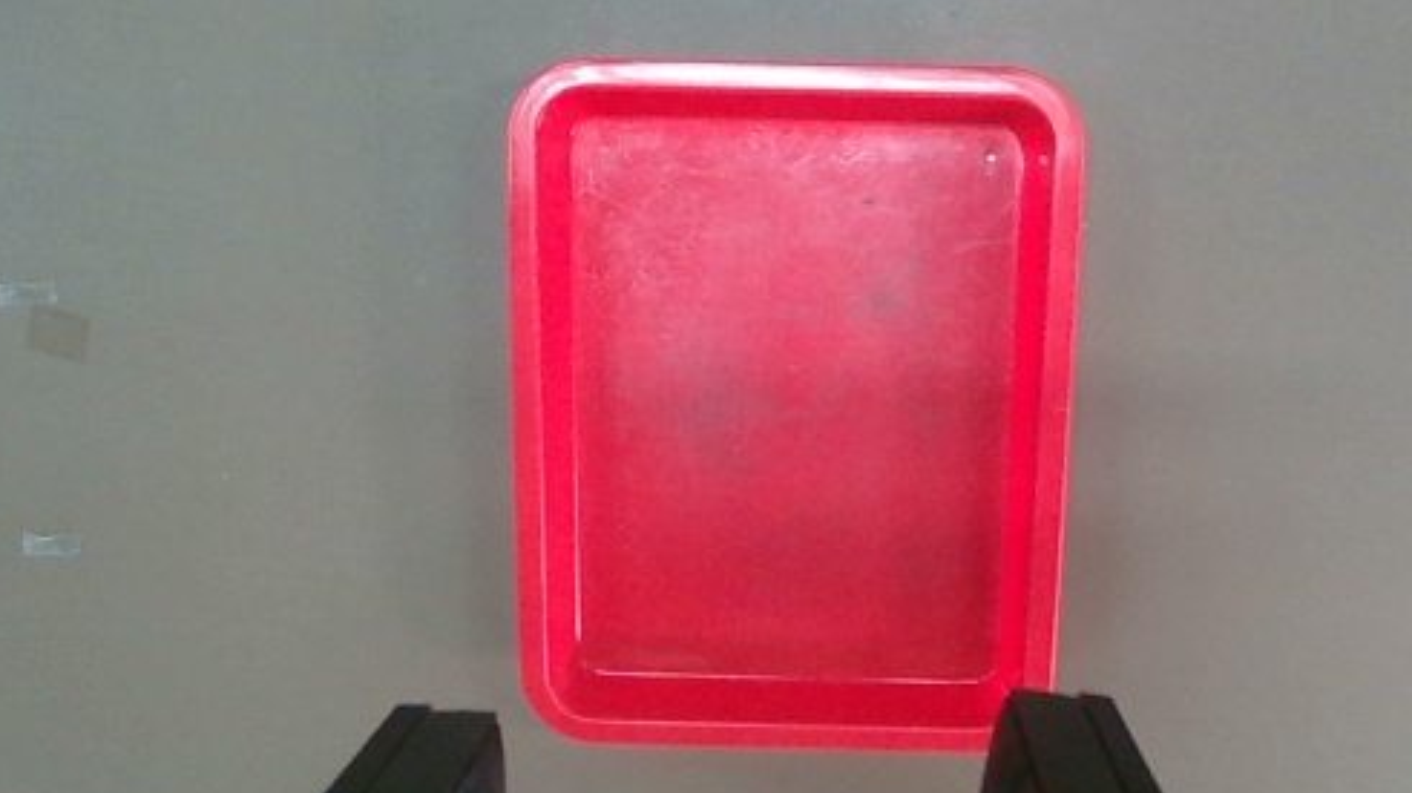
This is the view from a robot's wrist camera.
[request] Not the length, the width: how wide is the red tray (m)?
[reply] 0.263
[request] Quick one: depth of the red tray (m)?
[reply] 0.546
